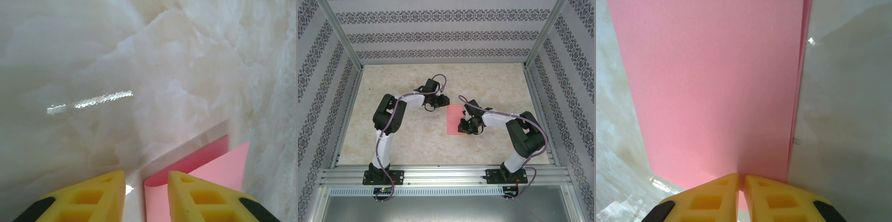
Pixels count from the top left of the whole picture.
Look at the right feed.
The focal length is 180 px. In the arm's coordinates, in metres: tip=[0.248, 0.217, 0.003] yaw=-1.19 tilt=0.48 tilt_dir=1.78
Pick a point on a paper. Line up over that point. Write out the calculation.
Paper: pixel (716, 83)
Spot straight below the gripper: (745, 181)
Offset right in the image ~ -0.010 m
Offset up in the image ~ 0.051 m
Image right, in the arm's axes = (cos(yaw), sin(yaw)) = (cos(-1.19), sin(-1.19)) = (0.372, -0.928)
Image up, in the arm's axes = (-sin(yaw), cos(yaw)) = (0.928, 0.372)
Move = offset right * image right + offset up * image up = -0.010 * (0.372, -0.928) + 0.051 * (0.928, 0.372) = (0.044, 0.028) m
Goal = tip + move = (0.248, 0.217) + (0.044, 0.028) = (0.292, 0.245) m
Length of the move = sqrt(0.044**2 + 0.028**2) = 0.052 m
Lined up to begin with (within 0.02 m)? 0.052 >= 0.02, so no
